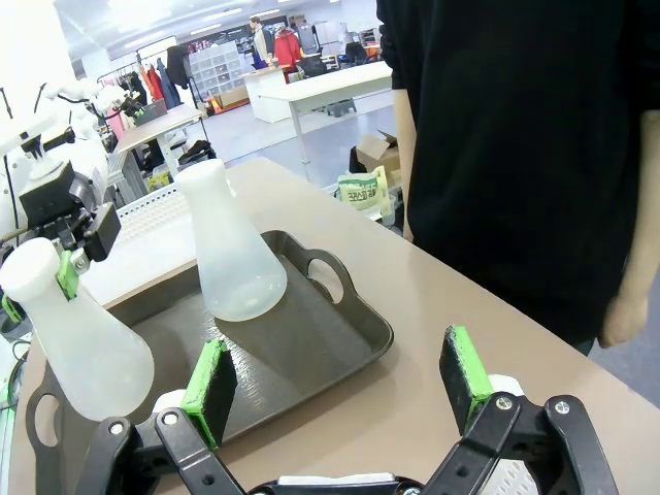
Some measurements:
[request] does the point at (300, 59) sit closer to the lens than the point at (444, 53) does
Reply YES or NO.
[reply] NO
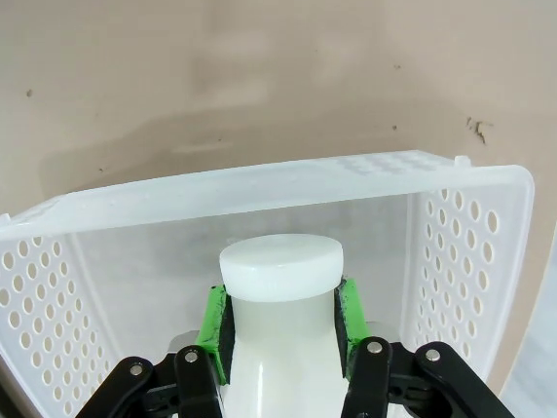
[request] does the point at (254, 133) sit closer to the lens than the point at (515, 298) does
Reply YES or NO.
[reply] YES
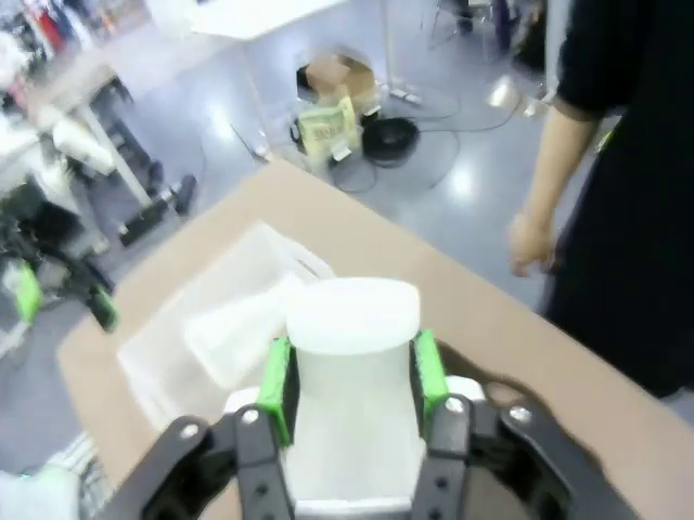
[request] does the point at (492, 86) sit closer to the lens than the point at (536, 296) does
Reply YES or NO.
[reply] NO
